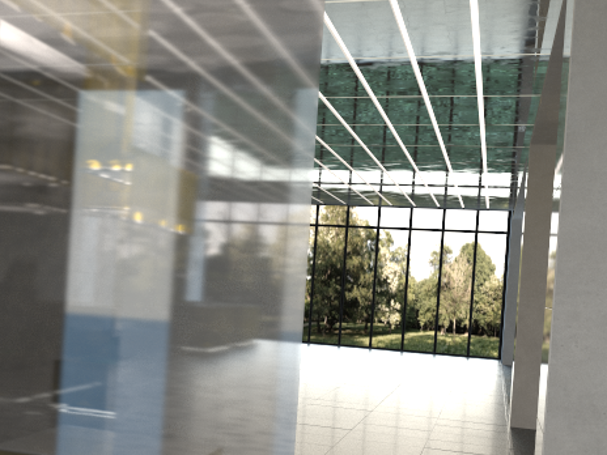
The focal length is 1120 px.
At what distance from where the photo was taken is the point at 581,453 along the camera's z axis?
391 inches

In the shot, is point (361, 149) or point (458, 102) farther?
point (361, 149)

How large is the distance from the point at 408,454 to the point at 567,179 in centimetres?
880

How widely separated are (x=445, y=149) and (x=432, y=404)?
6.71 metres

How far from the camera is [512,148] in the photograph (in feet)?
95.0

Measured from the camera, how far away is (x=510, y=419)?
927 inches

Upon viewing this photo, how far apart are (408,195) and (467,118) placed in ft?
63.6

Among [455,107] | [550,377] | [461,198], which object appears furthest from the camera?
[461,198]

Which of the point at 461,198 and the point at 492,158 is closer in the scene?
the point at 492,158

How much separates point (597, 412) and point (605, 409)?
0.06 meters

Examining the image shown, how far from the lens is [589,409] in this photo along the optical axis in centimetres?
996

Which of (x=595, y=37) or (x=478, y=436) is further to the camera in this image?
(x=478, y=436)

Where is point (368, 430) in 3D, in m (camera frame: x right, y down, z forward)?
(1.02, 3.51, 20.50)

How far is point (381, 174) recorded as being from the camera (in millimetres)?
36217

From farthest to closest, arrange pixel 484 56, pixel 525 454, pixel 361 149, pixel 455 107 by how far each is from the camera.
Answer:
pixel 361 149
pixel 455 107
pixel 525 454
pixel 484 56

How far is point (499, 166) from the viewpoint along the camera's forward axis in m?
33.0

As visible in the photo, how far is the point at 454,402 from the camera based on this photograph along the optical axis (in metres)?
27.8

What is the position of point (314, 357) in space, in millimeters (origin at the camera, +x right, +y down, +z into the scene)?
(293, 4454, 40222)

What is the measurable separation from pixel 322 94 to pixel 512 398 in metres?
6.90

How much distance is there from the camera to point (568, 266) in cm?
1005

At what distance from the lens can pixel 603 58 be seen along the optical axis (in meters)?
10.1

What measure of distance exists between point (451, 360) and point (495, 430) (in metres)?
23.4

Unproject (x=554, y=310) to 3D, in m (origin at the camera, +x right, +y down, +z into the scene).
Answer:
(1.87, 0.68, 10.04)
